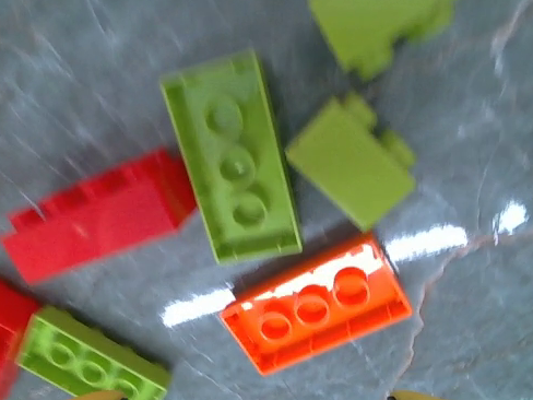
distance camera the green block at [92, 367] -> The distance between the lens and the green block at [92, 367] is 19.0 centimeters.
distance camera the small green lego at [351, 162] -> The distance between the lens and the small green lego at [351, 162] is 11.5 centimeters.
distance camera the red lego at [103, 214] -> The distance between the lens and the red lego at [103, 214] is 13.4 centimeters.
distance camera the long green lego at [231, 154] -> The distance between the lens and the long green lego at [231, 154] is 14.0 centimeters.
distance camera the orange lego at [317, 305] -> The distance between the lens and the orange lego at [317, 305] is 16.0 centimeters.
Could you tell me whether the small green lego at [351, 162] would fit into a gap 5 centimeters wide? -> yes
